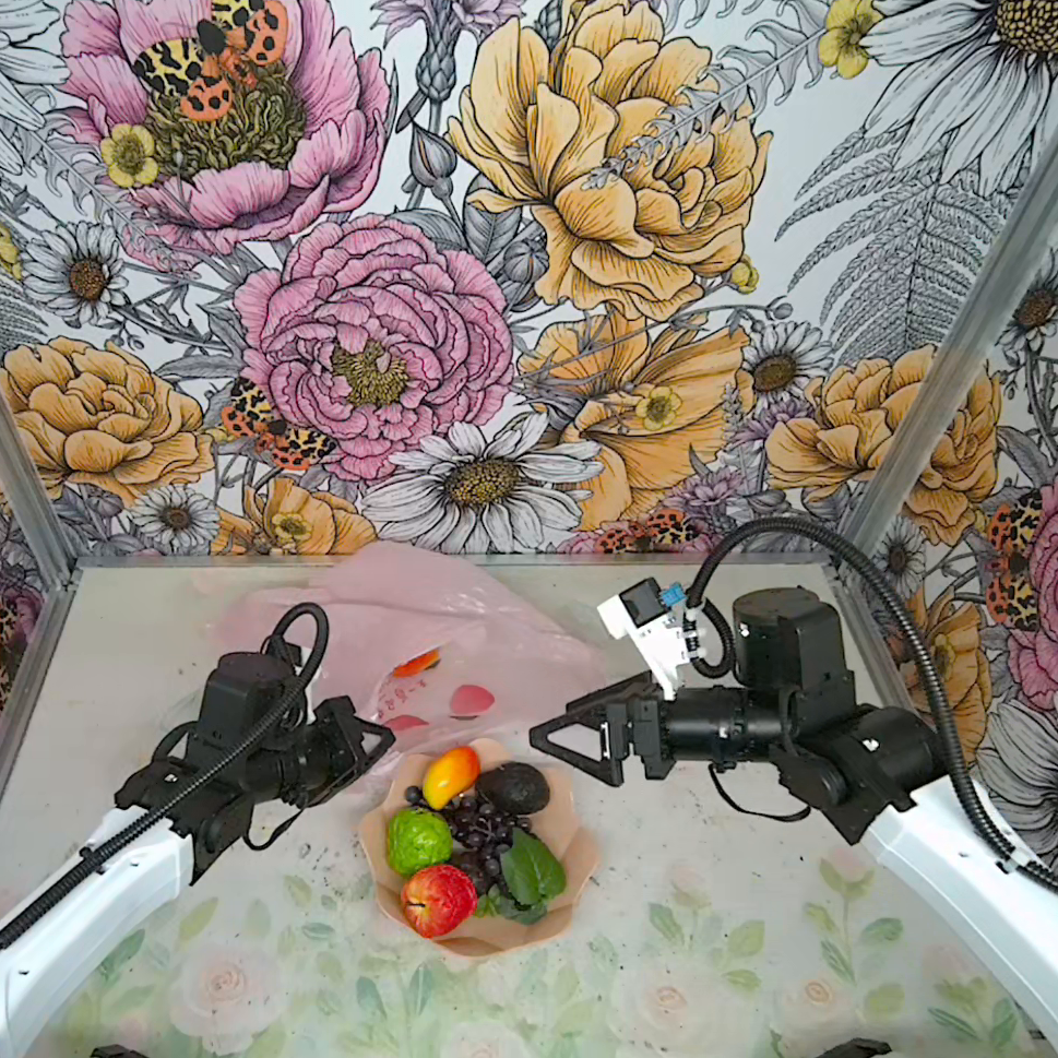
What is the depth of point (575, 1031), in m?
0.821
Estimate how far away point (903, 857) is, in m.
0.503
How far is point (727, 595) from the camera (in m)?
1.235
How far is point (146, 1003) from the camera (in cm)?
84.0
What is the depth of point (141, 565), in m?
1.279
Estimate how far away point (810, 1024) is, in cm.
83.2
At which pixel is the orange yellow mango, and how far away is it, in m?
(451, 773), 0.920 m
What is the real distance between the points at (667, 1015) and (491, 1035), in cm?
17.8
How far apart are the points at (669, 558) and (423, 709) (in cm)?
49.9
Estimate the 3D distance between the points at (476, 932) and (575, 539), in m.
0.644
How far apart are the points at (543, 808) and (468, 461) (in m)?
0.498
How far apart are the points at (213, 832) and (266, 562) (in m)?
0.744
